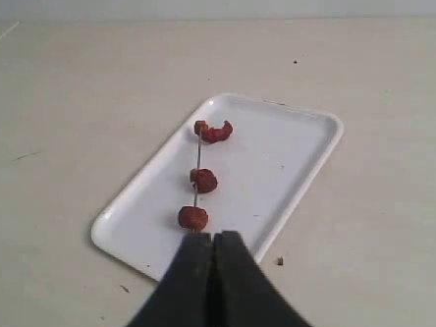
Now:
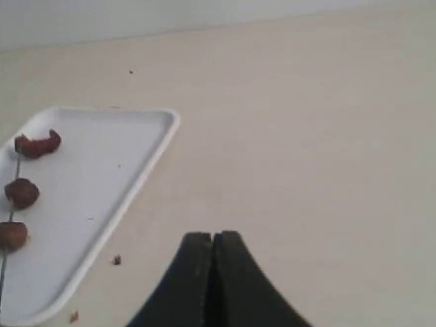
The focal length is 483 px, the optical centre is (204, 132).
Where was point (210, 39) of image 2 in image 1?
[380, 32]
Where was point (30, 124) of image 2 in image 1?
[205, 107]
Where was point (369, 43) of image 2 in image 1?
out of view
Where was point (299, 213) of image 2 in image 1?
out of view
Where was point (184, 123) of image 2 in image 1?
[346, 131]
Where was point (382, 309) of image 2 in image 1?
out of view
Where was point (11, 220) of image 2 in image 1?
[196, 205]
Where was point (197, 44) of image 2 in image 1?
[366, 37]
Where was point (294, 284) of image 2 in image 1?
out of view
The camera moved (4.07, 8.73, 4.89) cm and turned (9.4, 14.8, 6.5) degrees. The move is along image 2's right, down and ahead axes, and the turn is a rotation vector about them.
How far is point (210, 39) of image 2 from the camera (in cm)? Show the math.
In image 1: (380, 32)
Lens distortion: small
With the camera's turn undone = (380, 32) rotated by (-9.4, -14.8, -6.5) degrees = (239, 105)
Shift in y = 105 - 39 = 66 px
Pixels from centre = 105 - 132 = -27 px
Depth = (focal length * move down - pixels from centre * move ahead) / shift = (483 * 8.73 - (-27) * 4.89) / 66 = (4216.59 - (-132.03)) / 66 = 4348.62 / 66 = 65.9 cm
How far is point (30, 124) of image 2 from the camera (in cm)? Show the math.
In image 1: (205, 107)
Lens distortion: small
With the camera's turn undone = (205, 107) rotated by (-9.4, -14.8, -6.5) degrees = (79, 195)
Shift in y = 195 - 124 = 71 px
Pixels from centre = 195 - 132 = 63 px
Depth = (focal length * move down - pixels from centre * move ahead) / shift = (483 * 8.73 - 63 * 4.89) / 71 = (4216.59 - 308.07) / 71 = 3908.52 / 71 = 55.0 cm
